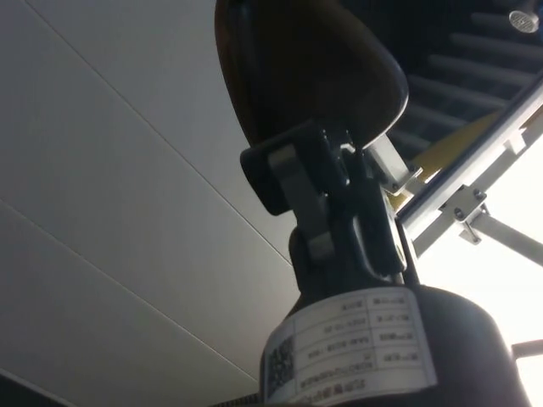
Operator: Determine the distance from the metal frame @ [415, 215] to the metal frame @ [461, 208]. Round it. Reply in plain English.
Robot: roughly 18 cm
